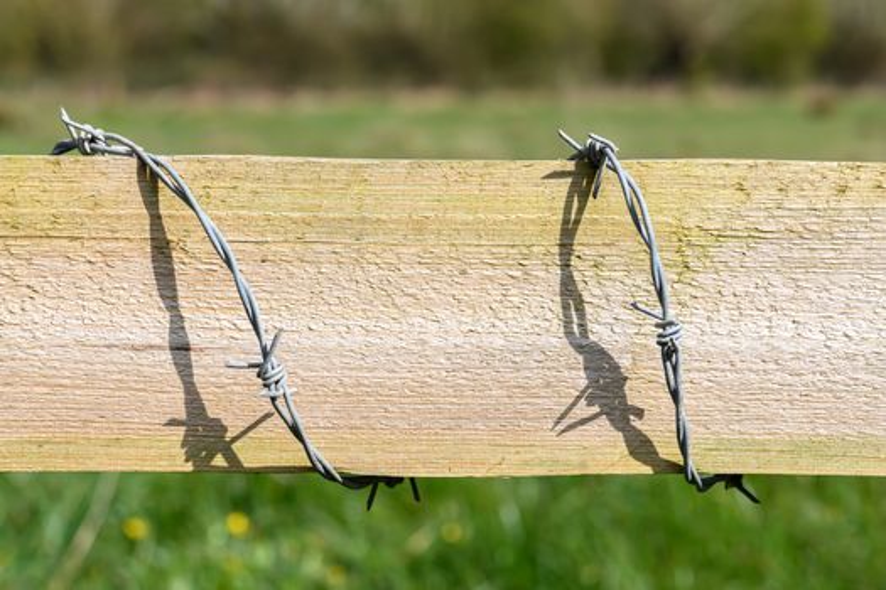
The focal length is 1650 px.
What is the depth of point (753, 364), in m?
0.548
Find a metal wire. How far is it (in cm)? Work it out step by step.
Pixel: (247, 297)
Edge pixels: (64, 112), (372, 503)
Apparent span = √((372 - 64)² + (503 - 112)²) = 498 px
Real span ≈ 16.0 cm
Depth = focal length × real span / apparent span = 1650 × 16.0 / 498 = 53.0 cm
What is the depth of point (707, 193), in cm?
54.3
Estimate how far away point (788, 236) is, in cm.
54.4
